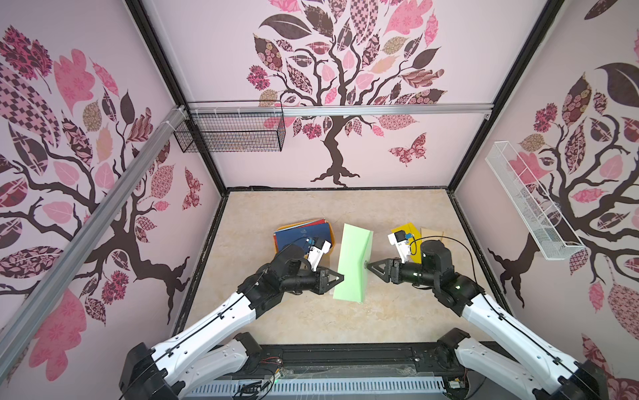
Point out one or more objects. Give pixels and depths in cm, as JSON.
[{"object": "white cable duct", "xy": [389, 385], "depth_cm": 71.5}, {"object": "black wire basket", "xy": [193, 135], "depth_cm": 100.0}, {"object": "white wire shelf", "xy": [522, 191], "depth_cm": 84.0}]
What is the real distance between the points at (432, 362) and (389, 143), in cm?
84.9
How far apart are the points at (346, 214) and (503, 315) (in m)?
0.723
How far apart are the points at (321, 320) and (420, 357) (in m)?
0.330
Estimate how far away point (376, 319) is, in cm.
83.4
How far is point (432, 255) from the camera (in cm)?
58.4
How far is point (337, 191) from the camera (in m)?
1.247
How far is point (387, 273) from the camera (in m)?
0.663
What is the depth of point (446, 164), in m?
1.175
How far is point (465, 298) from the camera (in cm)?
54.0
